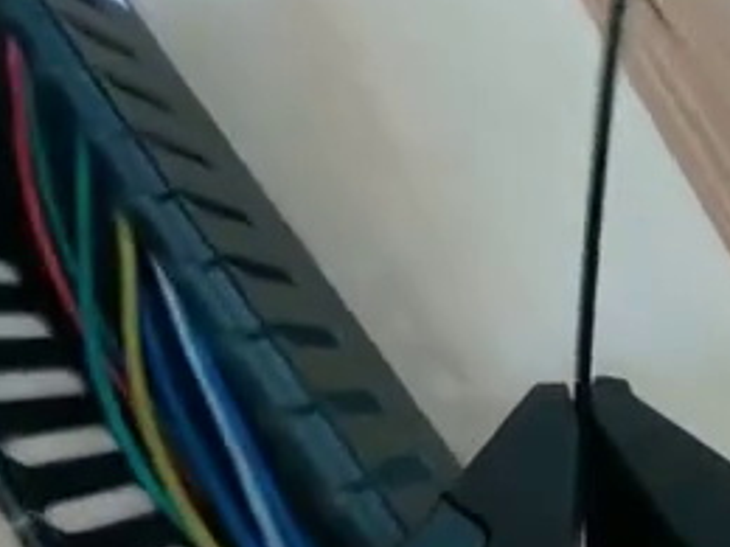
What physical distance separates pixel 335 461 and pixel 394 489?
1.0 cm

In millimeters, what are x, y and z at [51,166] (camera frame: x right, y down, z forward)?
(-60, -21, 190)

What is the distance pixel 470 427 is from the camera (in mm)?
166

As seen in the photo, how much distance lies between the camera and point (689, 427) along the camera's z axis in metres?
0.148

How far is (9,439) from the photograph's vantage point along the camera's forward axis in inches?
6.25

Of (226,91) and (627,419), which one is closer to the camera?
(627,419)

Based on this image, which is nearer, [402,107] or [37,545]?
[37,545]

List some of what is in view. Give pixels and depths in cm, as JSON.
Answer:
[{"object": "thin black ziptie", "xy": [602, 152], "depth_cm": 15.8}]

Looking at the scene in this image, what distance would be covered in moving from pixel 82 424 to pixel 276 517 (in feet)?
0.128

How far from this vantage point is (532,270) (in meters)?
0.162

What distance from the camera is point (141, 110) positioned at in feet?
0.586

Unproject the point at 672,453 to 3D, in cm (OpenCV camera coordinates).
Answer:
(2.8, 1.7, 8.0)

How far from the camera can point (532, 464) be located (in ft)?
0.259

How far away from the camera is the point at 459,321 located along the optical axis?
0.168m

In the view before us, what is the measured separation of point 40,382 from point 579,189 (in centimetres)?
10.2

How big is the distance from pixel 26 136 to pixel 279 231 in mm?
56

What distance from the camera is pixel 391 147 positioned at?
0.577 feet
